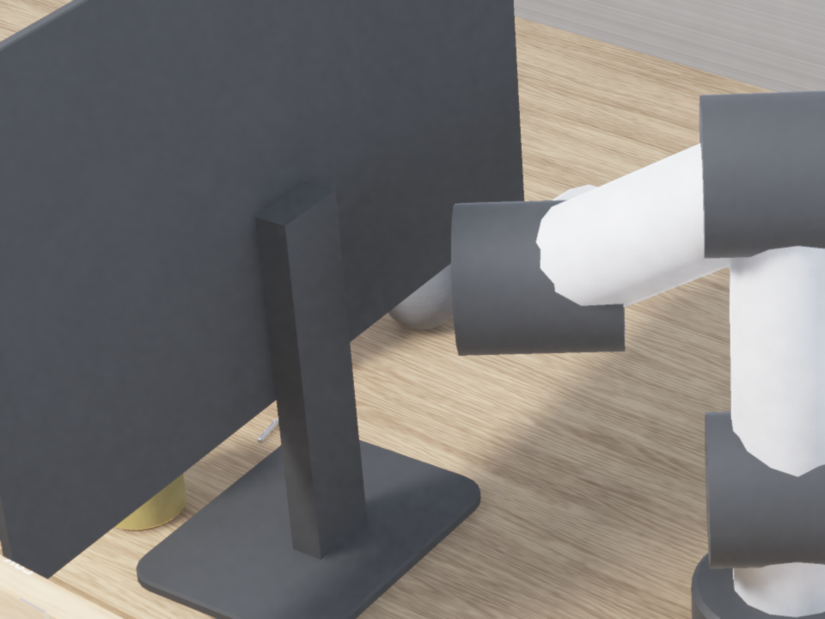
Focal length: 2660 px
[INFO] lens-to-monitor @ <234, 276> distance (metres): 1.7
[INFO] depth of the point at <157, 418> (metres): 1.7
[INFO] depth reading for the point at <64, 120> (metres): 1.6
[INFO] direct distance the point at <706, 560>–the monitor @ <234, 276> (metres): 0.4
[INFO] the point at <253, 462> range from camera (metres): 2.0
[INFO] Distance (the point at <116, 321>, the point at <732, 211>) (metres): 0.4
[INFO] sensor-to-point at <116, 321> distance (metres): 1.7
